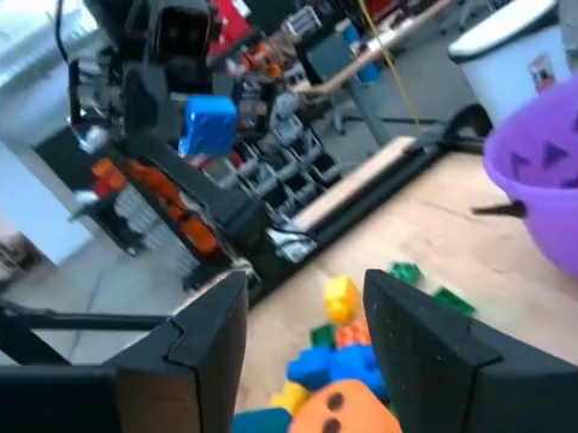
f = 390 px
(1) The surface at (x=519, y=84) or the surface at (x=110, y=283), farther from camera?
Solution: surface at (x=110, y=283)
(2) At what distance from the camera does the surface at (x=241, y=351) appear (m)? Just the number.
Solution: 0.09
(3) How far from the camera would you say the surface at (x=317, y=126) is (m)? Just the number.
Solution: 4.29
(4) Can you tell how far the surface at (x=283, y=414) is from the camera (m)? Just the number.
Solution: 0.34
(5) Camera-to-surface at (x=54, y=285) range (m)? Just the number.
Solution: 5.00
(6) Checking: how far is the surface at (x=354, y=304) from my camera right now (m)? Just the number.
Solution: 0.49
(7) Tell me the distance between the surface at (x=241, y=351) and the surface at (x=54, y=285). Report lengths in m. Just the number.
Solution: 5.89
